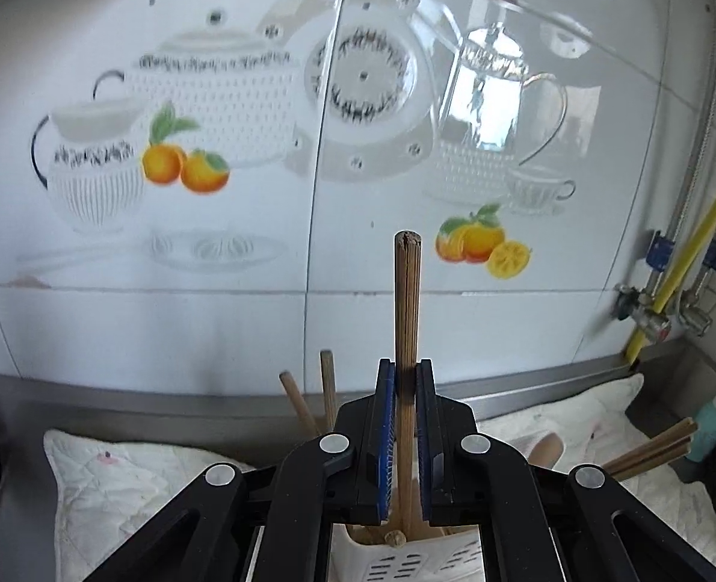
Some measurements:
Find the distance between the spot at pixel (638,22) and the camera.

around 0.208 metres

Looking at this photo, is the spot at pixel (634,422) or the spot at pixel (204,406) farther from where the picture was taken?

the spot at pixel (634,422)

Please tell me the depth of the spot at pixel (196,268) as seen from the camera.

around 0.260 metres

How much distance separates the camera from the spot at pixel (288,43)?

around 0.197 metres

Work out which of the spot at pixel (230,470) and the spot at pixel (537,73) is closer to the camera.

the spot at pixel (230,470)

